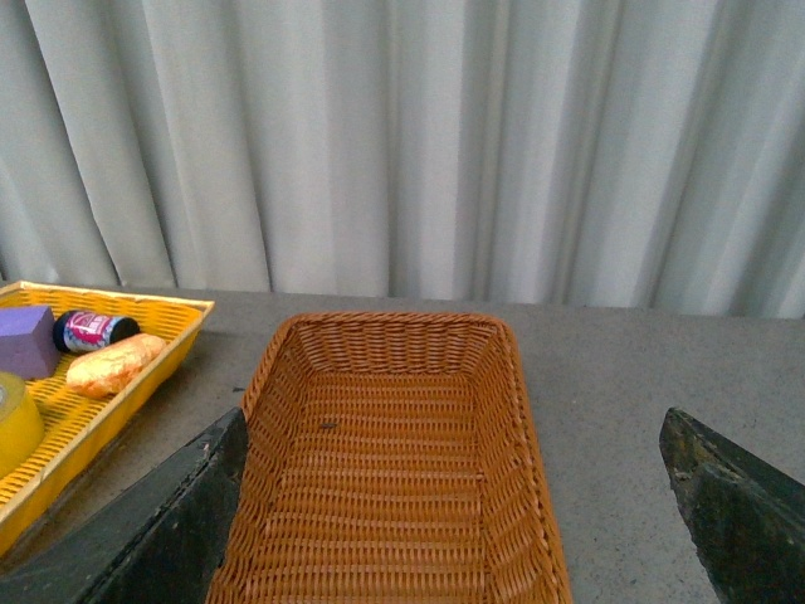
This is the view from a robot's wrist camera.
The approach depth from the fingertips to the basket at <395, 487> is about 204 mm.
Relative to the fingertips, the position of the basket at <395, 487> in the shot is lower.
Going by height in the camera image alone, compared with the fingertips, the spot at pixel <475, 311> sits higher.
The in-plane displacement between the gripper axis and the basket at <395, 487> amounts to 15 mm to the left and 261 mm down.
